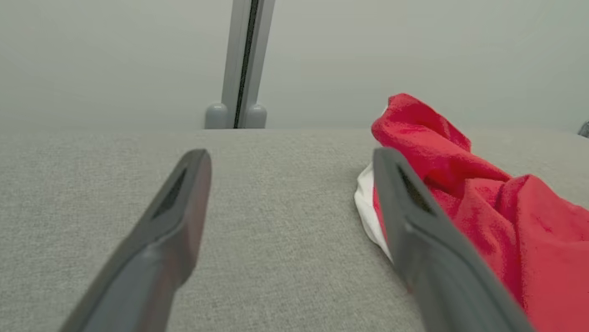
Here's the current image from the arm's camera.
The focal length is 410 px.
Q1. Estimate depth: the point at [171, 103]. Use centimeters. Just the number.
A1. 69.1

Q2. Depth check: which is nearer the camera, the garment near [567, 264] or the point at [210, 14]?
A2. garment near [567, 264]

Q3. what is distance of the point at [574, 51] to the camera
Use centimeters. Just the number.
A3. 93.7

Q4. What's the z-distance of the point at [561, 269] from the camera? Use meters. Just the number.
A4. 0.215

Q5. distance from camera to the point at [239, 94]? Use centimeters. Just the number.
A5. 74.8

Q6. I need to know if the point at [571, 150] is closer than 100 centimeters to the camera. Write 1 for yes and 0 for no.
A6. 1

